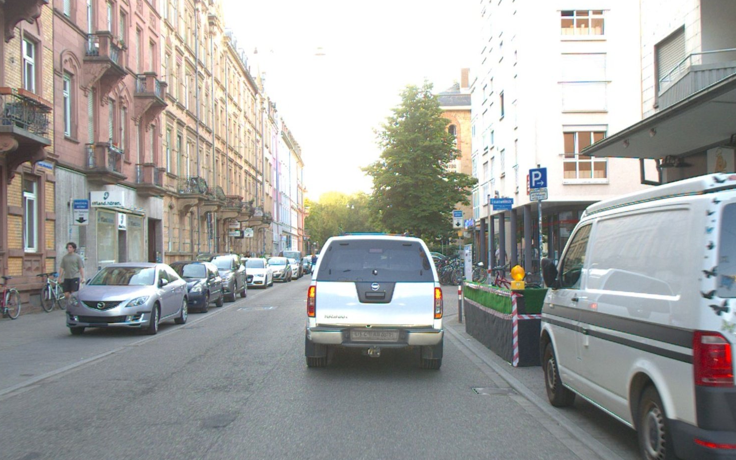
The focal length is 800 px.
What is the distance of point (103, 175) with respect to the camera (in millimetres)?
26902

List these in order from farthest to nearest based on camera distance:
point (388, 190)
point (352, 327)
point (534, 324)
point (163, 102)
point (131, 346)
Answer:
point (388, 190) → point (163, 102) → point (131, 346) → point (534, 324) → point (352, 327)

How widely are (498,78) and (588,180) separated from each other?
34.3 ft

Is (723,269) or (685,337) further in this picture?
(685,337)

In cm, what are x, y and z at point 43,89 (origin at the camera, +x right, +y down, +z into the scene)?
(-936, -386, 2339)

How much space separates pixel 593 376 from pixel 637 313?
1.49 metres

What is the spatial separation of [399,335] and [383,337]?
20 centimetres

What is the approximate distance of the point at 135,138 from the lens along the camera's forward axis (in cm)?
3291

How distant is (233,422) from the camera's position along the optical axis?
727cm

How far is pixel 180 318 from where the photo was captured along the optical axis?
1937cm

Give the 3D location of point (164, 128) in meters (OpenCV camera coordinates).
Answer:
(-9.60, -4.58, 38.15)

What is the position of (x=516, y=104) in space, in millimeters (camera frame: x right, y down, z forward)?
(6771, -5471, 36692)

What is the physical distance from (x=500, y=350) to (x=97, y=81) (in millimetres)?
19387

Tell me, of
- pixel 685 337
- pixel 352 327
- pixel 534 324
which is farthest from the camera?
pixel 534 324

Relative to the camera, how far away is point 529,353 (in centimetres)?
1130

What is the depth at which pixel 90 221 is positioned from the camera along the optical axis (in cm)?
2466

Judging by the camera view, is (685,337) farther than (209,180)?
No

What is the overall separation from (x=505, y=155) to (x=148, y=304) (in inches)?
1009

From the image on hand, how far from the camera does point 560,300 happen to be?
8.25 meters

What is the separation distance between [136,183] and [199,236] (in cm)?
1315

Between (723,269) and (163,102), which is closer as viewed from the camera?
(723,269)

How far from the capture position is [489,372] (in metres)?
10.7

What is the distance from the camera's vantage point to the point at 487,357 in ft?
39.8
